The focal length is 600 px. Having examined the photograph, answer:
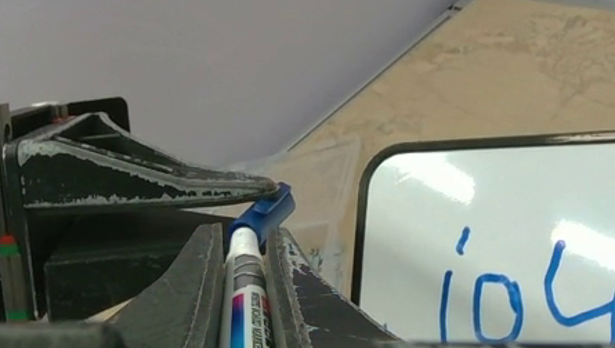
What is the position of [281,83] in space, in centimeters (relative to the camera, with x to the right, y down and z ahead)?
(-3.4, -11.2, 73.7)

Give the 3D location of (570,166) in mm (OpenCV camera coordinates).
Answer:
(118, -4, 282)

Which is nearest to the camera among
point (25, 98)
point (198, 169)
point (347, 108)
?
point (198, 169)

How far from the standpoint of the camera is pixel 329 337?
0.081 m

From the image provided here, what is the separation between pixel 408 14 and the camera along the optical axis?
0.799m

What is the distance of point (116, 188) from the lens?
187 millimetres

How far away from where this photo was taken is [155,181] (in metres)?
0.189

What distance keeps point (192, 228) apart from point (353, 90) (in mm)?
596

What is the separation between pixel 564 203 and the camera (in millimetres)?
280

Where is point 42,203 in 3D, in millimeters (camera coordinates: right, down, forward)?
(-84, 10, 184)

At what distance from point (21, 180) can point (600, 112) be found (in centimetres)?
49.8

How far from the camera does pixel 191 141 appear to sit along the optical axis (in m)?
0.705

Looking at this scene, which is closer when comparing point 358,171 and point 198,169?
point 198,169

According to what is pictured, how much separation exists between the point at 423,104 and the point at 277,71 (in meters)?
0.184

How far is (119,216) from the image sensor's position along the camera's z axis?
0.202 m

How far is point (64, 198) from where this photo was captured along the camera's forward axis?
0.185m

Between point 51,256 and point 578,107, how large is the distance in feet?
1.627

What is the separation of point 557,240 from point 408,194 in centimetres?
7.6

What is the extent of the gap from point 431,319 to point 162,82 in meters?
0.603

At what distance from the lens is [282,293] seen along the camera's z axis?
0.099m

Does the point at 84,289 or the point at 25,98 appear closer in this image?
the point at 84,289

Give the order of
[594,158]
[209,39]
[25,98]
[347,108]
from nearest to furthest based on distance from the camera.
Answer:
[594,158] < [25,98] < [209,39] < [347,108]
